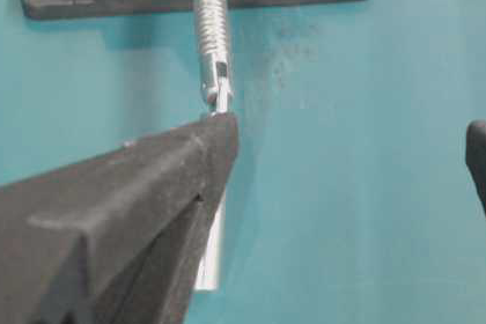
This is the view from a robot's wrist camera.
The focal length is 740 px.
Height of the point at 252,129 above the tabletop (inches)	0.0
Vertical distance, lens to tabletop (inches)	10.6
